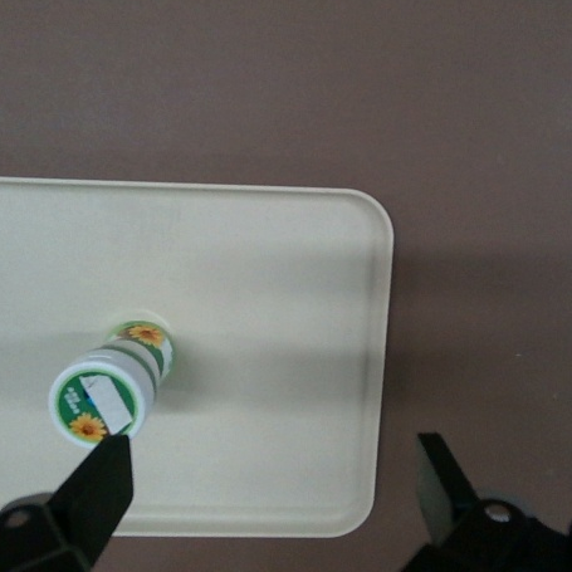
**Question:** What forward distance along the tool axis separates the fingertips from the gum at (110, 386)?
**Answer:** 109 mm along the approach axis.

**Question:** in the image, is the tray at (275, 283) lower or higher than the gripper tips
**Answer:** In the image, the tray at (275, 283) appears higher than the gripper tips.

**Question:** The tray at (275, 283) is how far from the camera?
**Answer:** Roughly 347 mm from the viewpoint.

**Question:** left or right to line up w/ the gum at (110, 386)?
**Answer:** Confirmed: left.

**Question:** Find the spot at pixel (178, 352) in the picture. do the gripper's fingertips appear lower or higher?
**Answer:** The gripper's fingertips are lower in the picture.

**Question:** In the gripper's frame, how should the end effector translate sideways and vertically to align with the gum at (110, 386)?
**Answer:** Go 100 mm to the left and 25 mm down.

